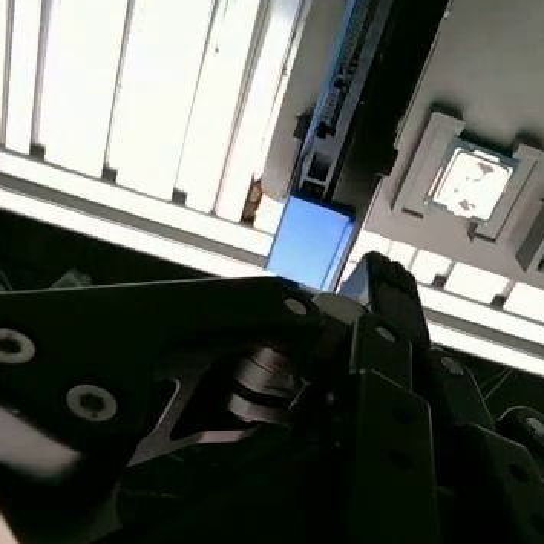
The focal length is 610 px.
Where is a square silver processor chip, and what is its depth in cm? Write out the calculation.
Location: (472, 178)
Endpoints: (457, 213), (484, 151)
Size in the image = √((484 − 457)² + (213 − 151)²) = 68 px
Physical size ≈ 3.4 cm
Depth = focal length × physical size / size in the image = 610 × 3.4 / 68 = 30.5 cm
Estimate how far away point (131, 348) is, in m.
0.084
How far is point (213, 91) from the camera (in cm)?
31.2
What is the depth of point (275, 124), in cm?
32.0
